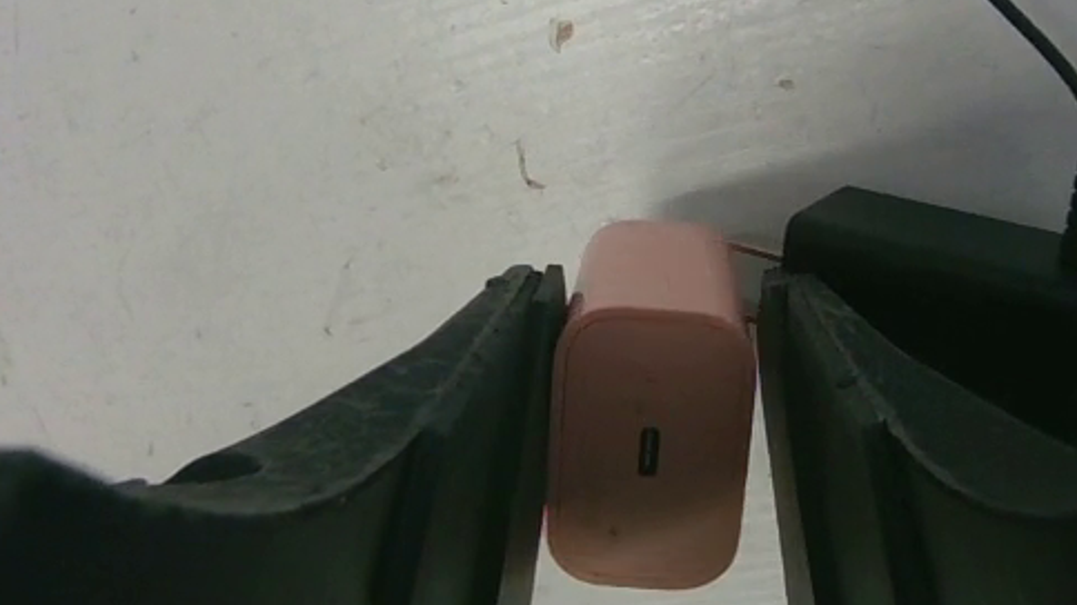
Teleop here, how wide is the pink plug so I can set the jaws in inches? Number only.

1.0

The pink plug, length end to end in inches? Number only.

2.1

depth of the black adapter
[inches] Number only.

5.5

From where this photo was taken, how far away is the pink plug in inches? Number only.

5.0

